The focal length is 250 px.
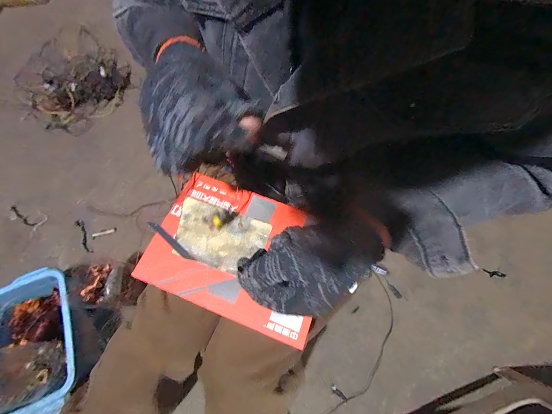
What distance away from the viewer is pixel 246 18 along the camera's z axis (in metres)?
0.181

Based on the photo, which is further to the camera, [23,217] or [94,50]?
[94,50]

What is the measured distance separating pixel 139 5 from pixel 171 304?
0.337 m

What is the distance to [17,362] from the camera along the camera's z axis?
481 mm

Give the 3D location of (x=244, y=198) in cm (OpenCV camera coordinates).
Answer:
(-4.1, -1.2, 33.5)

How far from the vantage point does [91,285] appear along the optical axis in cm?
57.0

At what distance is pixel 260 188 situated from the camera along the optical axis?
38.5 centimetres

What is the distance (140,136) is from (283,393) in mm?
854

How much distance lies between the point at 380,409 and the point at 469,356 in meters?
0.259

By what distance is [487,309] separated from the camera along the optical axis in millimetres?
697

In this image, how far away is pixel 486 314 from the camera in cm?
68.7

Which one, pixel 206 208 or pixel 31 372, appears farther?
pixel 31 372

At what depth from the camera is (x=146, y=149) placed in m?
0.845

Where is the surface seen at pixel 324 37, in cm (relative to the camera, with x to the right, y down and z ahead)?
(3.9, -13.6, 20.3)

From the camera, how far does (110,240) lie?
29.31 inches

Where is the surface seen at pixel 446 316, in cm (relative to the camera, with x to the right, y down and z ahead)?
(45.6, 29.3, 67.8)

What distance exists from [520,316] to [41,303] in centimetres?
122.1

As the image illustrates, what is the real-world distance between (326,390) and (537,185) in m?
0.611

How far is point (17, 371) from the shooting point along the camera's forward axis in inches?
18.74

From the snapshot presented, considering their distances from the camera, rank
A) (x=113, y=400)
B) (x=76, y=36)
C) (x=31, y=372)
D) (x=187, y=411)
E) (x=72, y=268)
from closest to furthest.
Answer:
1. (x=113, y=400)
2. (x=31, y=372)
3. (x=187, y=411)
4. (x=72, y=268)
5. (x=76, y=36)

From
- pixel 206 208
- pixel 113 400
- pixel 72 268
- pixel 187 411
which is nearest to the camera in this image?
pixel 206 208

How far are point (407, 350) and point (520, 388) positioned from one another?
0.217 m
